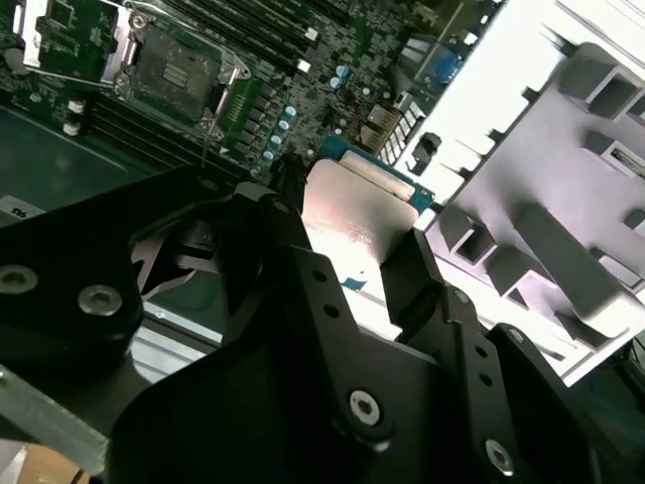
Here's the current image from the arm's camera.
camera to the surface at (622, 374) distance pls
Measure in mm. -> 1062 millimeters
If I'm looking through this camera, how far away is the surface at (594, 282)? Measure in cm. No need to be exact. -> 26 centimeters
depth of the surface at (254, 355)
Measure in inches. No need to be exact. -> 3 inches
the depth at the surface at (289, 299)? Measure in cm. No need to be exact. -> 8 centimeters
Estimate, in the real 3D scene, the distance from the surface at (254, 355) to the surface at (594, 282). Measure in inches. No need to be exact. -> 10 inches
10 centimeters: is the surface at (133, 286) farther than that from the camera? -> No
